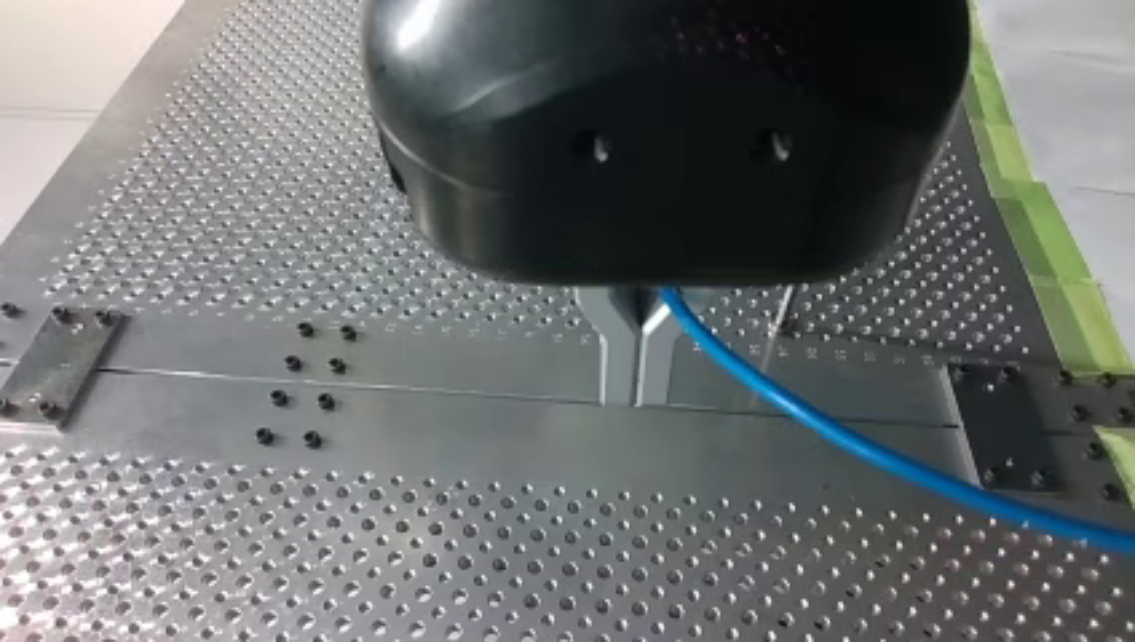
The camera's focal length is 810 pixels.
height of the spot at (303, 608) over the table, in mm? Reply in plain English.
Its height is 0 mm.
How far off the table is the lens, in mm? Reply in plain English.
The camera is at 436 mm.
